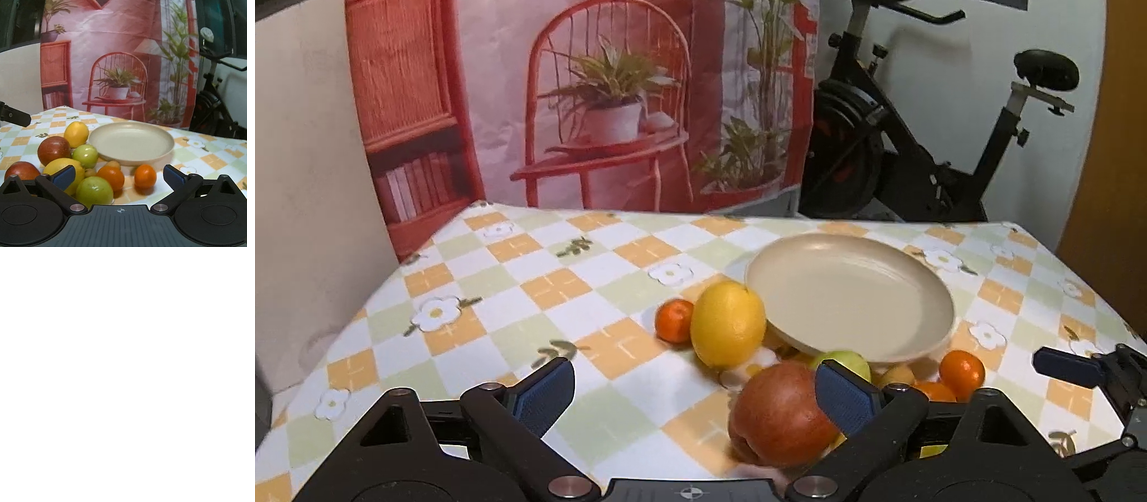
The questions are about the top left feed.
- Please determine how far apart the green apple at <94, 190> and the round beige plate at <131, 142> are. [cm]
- Roughly 20.1 centimeters in a straight line.
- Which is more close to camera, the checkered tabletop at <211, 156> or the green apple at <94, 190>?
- The green apple is closer.
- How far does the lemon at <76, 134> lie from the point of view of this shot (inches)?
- 11.8 inches, roughly.
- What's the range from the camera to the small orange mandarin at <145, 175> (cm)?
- Depth: 19.8 centimeters.
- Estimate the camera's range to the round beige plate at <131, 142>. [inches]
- 13.4 inches from the camera.
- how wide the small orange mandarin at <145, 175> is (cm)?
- Around 3.4 centimeters across.
